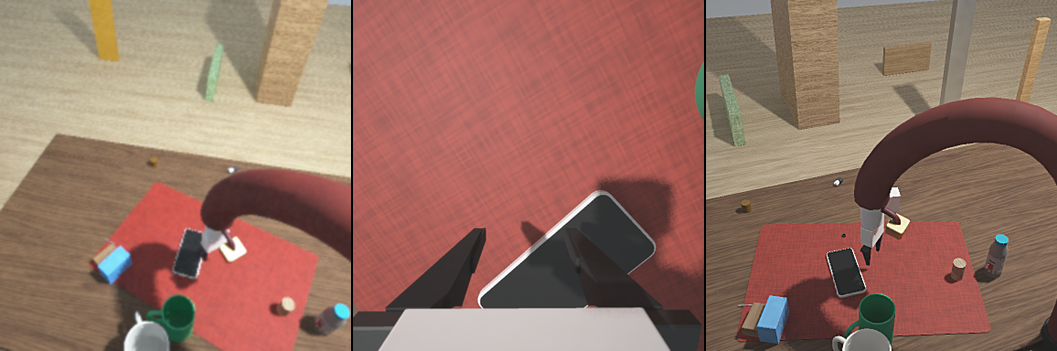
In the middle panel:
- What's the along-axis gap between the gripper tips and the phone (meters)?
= 0.047
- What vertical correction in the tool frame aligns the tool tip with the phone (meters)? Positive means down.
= +0.050
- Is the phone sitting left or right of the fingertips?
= right
